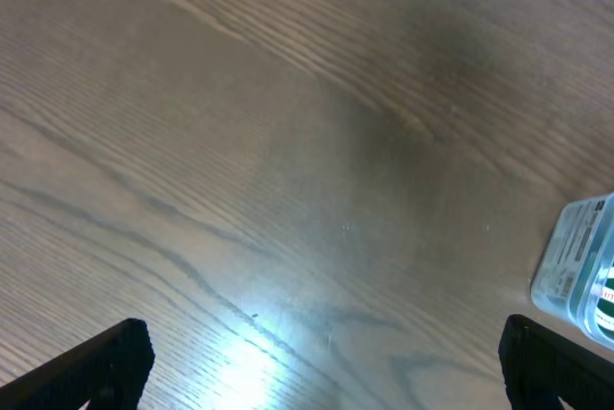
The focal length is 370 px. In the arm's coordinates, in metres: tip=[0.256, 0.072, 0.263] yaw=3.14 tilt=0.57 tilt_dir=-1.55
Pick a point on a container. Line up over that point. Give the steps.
Container: pixel (598, 220)
Spot straight below the gripper: (319, 270)
Offset right in the image ≈ 0.226 m
Offset up in the image ≈ 0.046 m
Image right, in the arm's axes = (cos(yaw), sin(yaw)) = (cos(3.14), sin(3.14)) = (-1.000, 0.002)
Image up, in the arm's axes = (-sin(yaw), cos(yaw)) = (-0.002, -1.000)
Move = offset right · image right + offset up · image up = 0.226 · (-1.000, 0.002) + 0.046 · (-0.002, -1.000) = (-0.226, -0.046) m
New position = tip + move = (0.256, 0.072) + (-0.226, -0.046) = (0.030, 0.026) m
Distance to move = √((-0.226)² + (-0.046)²) = 0.231 m
Lined up before the move (within 0.02 m)? 0.231 ≥ 0.02, so no
